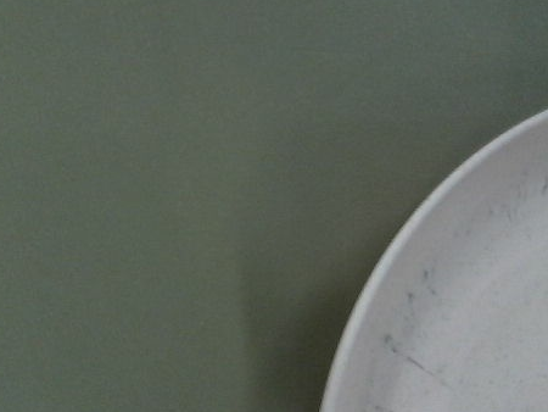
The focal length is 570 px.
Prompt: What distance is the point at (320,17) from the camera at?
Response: 0.175 m.

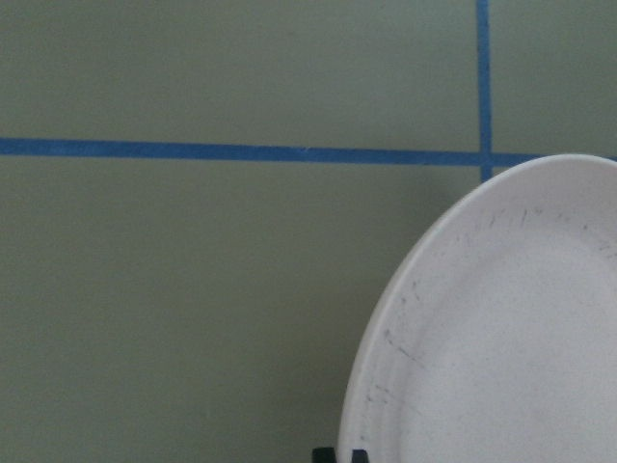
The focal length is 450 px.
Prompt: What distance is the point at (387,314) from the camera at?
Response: 0.156 m.

